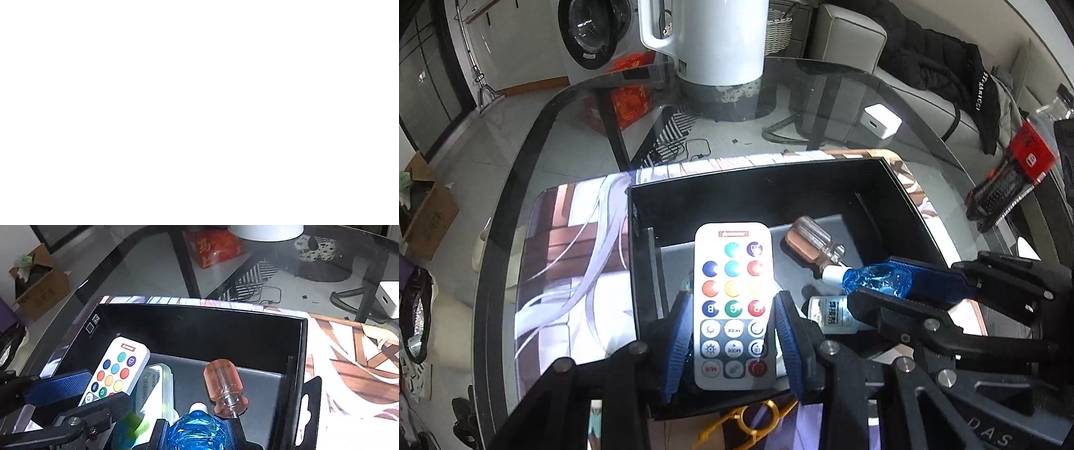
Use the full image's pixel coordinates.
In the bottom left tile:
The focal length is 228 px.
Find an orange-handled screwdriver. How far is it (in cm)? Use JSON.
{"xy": [225, 388], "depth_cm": 17.4}
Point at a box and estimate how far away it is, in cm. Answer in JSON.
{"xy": [197, 321], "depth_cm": 17.6}
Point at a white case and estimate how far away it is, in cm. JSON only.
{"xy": [156, 388], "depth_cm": 18.2}
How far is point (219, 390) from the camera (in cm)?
17.4
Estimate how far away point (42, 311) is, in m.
1.205
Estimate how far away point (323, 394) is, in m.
0.174
